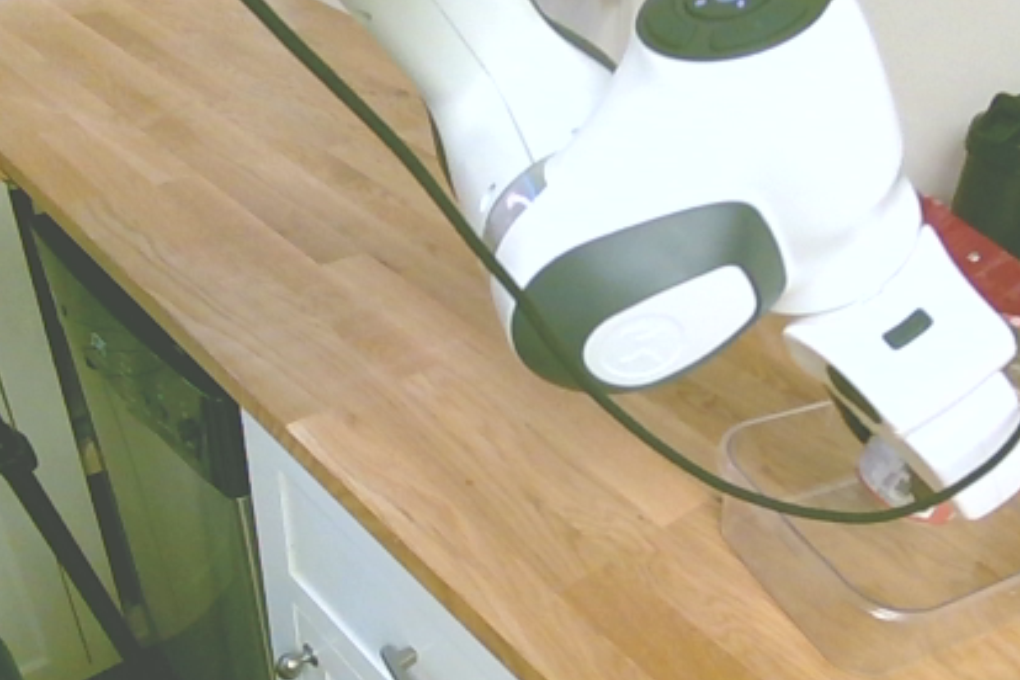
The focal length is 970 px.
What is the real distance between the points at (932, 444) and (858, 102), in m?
0.154
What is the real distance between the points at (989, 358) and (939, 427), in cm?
3.6
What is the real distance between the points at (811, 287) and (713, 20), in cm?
11.8
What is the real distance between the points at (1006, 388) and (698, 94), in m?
0.191
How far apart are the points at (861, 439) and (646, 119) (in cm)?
32.4
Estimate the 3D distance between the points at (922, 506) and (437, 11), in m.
0.377
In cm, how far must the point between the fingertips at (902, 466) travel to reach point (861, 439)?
3.0
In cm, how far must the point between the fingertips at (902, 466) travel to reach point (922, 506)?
3.8
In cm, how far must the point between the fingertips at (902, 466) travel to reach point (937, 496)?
4.0
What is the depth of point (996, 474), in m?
0.431
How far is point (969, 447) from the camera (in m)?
0.416
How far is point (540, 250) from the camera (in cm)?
36.6
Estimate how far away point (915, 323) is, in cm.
40.8
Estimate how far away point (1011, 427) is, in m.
0.418
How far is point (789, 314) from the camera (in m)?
0.417
